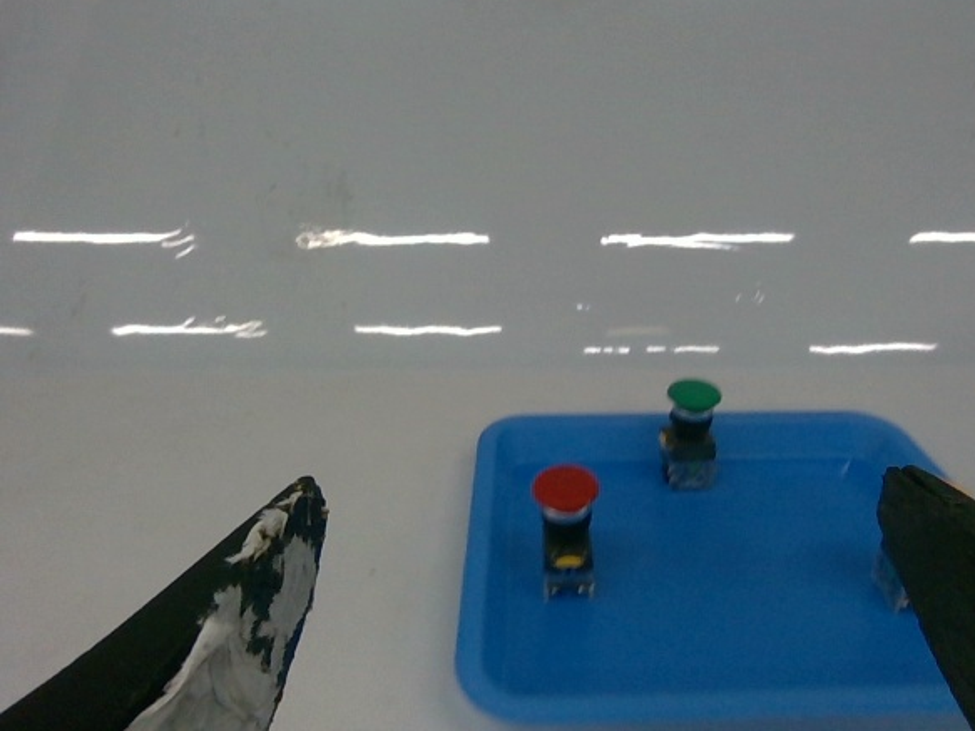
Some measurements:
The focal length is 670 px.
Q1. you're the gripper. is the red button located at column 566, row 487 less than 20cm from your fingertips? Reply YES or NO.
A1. NO.

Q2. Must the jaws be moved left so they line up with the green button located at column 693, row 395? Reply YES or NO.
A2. NO.

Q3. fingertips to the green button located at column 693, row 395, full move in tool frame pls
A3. Right by 9.5cm, down by 20.4cm and forward by 31.3cm.

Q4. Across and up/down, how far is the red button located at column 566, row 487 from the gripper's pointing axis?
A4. Right by 0.2cm and down by 19.2cm.

